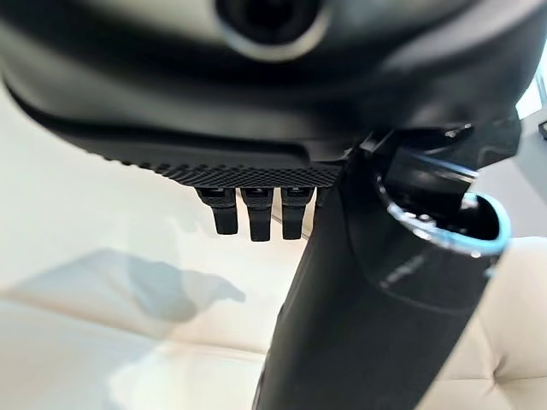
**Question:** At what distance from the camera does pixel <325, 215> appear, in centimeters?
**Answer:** It's 6.9 centimeters away.

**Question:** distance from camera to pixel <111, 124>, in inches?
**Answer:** Somewhere near 2.1 inches.

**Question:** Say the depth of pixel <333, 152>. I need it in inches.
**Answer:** The camera is 2.5 inches from pixel <333, 152>.

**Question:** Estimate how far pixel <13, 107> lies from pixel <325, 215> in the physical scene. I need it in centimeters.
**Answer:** It comes to 20.8 centimeters.

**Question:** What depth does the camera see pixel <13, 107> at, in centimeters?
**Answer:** Depth: 15.5 centimeters.

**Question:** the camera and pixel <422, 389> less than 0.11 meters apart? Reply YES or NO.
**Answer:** YES

